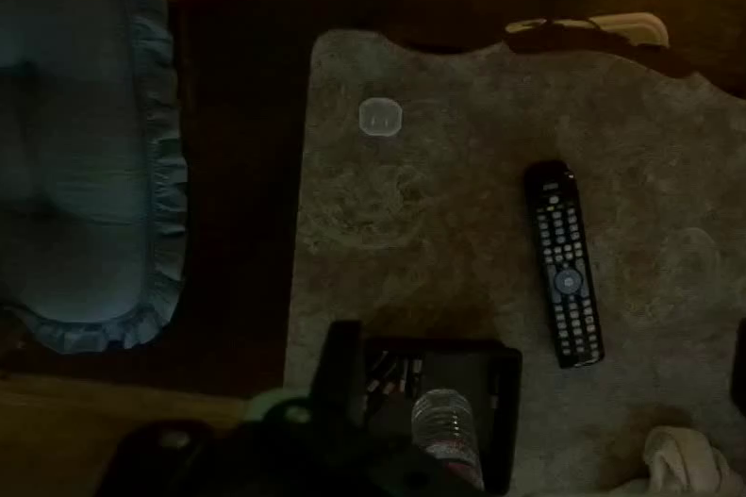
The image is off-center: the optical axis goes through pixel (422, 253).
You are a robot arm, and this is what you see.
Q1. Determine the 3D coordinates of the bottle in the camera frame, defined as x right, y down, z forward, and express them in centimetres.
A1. 1.8, 16.8, 65.5

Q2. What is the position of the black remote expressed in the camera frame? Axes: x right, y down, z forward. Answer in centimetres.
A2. 11.9, -6.1, 64.6

